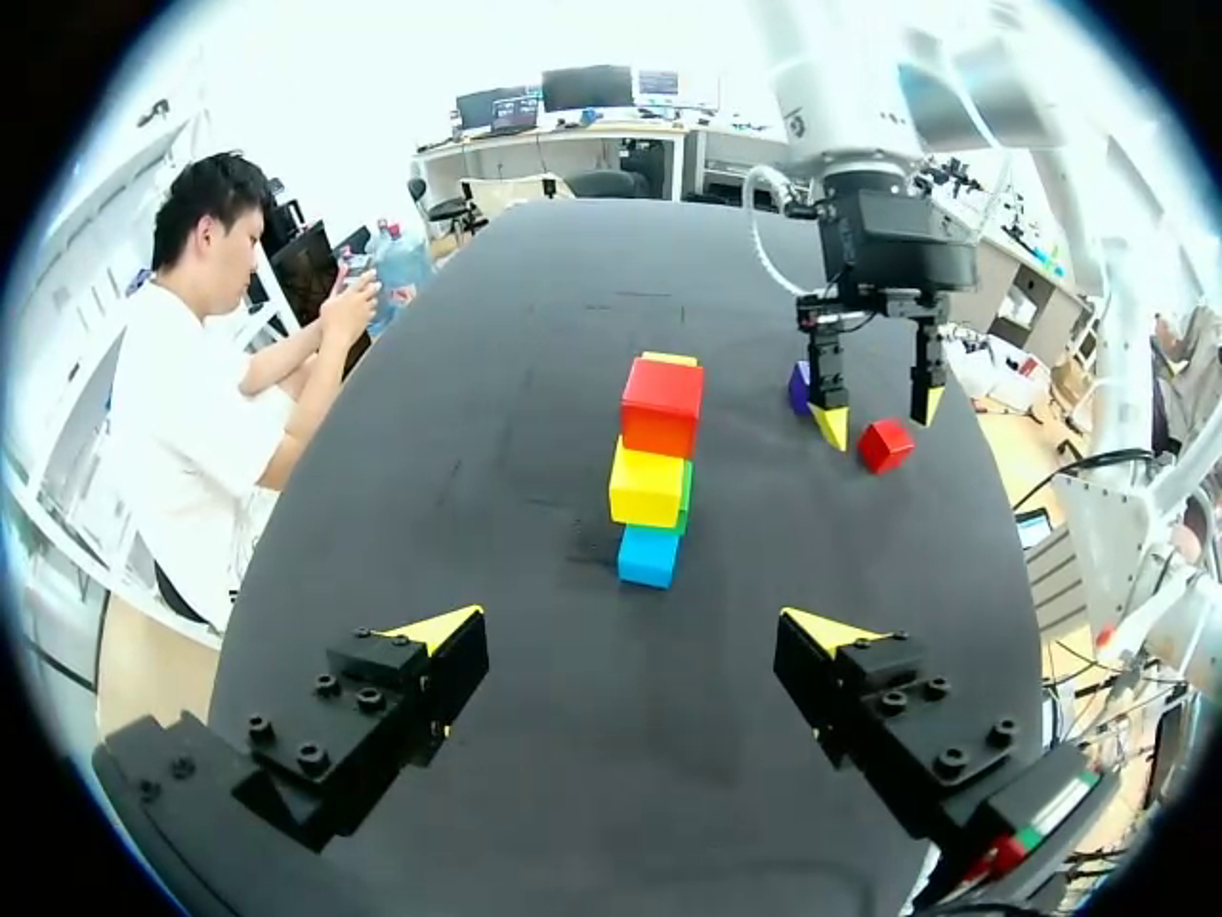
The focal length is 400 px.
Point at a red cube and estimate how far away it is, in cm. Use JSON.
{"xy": [663, 392], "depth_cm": 16.1}
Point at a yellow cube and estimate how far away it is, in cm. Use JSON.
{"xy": [646, 482], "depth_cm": 17.0}
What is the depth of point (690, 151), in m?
1.855
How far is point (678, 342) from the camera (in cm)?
36.5
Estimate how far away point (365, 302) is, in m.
0.631
